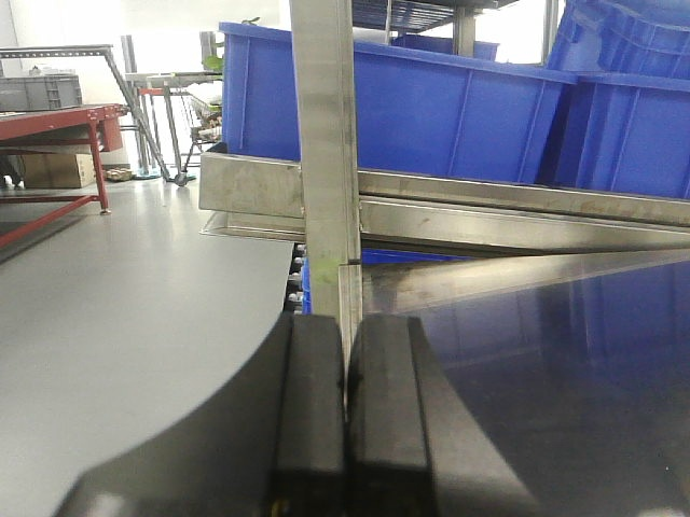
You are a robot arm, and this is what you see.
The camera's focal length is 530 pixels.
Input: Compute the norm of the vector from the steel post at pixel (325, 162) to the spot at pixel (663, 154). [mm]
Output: 435 millimeters.
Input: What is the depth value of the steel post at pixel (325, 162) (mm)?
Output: 576 millimeters.
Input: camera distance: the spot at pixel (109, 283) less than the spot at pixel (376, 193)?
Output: No.
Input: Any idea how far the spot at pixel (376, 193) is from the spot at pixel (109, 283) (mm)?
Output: 2013 millimeters.
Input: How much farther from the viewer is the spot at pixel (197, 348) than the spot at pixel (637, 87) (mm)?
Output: 1126 millimeters.
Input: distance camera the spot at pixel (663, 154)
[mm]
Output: 676 millimeters.
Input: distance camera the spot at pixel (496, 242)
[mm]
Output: 627 millimeters.
